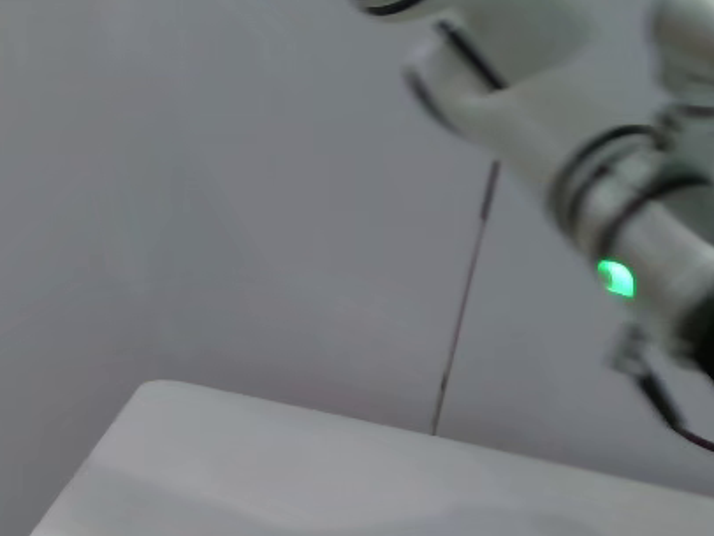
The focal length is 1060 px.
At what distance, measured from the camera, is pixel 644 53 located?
2.329 ft

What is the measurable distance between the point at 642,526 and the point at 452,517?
0.416 ft

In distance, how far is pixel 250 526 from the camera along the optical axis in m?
0.57

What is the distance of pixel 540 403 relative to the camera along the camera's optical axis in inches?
29.76

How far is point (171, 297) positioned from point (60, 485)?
0.17 meters

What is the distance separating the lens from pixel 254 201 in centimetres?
74.3

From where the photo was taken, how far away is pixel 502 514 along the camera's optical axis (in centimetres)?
65.0

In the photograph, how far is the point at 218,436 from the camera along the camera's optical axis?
67.3cm

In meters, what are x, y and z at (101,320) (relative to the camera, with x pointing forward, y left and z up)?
(0.770, 0.186, -0.038)

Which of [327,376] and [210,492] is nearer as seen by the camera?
[210,492]

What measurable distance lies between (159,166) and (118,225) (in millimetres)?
53

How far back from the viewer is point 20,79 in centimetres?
74.0

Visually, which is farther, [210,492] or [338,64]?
[338,64]

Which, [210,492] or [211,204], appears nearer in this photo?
[210,492]

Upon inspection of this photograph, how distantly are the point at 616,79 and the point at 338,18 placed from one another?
0.624ft

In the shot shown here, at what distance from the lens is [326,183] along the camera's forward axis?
737mm

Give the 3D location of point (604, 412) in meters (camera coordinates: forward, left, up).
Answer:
(0.756, -0.172, -0.101)

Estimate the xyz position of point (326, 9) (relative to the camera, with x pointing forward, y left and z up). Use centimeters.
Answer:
(71.5, 2.1, 17.5)

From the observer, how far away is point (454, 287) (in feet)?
2.44

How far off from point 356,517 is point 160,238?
258 mm

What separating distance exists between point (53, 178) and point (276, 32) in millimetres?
191
